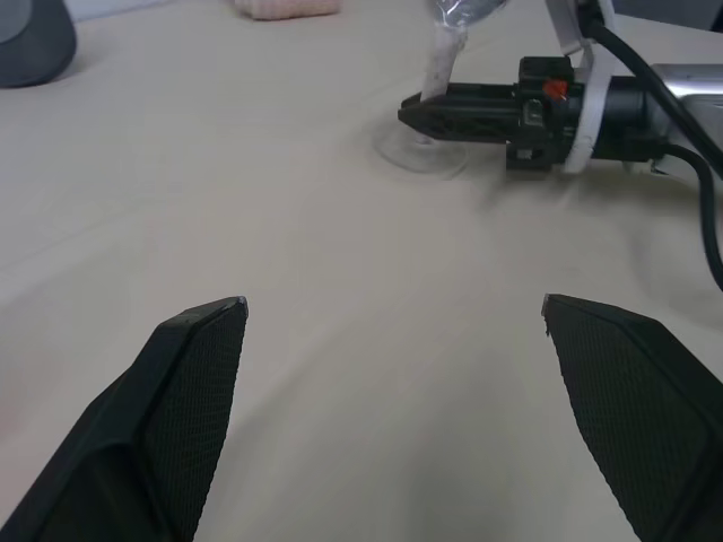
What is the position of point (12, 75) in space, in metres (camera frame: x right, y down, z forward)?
(-0.295, -0.167, 0.368)

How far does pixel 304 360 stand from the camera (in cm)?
19.1

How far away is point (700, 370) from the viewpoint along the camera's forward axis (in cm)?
6.4

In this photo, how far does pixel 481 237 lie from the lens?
25.2 centimetres

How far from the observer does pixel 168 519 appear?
62mm

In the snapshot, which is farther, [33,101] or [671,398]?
[33,101]

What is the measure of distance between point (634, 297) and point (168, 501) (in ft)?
0.744

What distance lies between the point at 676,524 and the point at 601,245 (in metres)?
0.213

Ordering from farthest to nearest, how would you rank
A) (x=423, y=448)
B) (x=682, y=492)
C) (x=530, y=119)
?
(x=530, y=119), (x=423, y=448), (x=682, y=492)

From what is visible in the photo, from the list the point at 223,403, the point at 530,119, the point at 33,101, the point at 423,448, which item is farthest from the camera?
the point at 33,101

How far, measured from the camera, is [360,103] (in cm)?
37.3

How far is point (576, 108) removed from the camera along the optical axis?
0.240m

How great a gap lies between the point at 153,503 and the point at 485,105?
25.7 centimetres

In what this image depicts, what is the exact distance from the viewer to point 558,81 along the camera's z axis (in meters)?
0.243

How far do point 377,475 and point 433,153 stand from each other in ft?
0.758

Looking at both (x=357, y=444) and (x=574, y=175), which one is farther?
(x=574, y=175)

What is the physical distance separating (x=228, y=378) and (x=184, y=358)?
0.072ft

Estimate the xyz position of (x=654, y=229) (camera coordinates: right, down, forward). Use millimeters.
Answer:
(171, -26, 258)

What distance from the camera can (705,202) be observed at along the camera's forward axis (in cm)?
22.2

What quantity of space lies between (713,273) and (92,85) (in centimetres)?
47.7

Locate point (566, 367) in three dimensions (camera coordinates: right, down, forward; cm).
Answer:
(4.3, 2.0, 9.3)

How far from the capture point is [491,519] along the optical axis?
0.136 m

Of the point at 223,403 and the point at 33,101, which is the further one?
the point at 33,101
